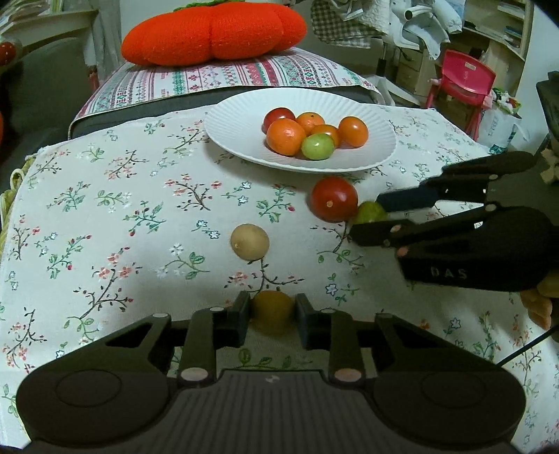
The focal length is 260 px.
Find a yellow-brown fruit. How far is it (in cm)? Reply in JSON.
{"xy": [273, 308], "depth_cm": 13.7}
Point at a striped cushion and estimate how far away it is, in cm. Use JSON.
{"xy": [223, 77], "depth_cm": 34.6}
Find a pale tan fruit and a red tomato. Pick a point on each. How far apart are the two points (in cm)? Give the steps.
Pale tan fruit: at (250, 241), depth ≈ 18.0 cm
Red tomato: at (333, 199), depth ≈ 20.2 cm
Difference across the image ≈ 7.2 cm
Depth difference = 20.2 - 18.0 = 2.2 cm
Total distance = √(difference across the image² + depth difference²) = √(7.2² + 2.2²) = 7.5 cm
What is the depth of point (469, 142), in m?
0.38
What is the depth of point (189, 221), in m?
0.21
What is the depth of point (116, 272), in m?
0.17
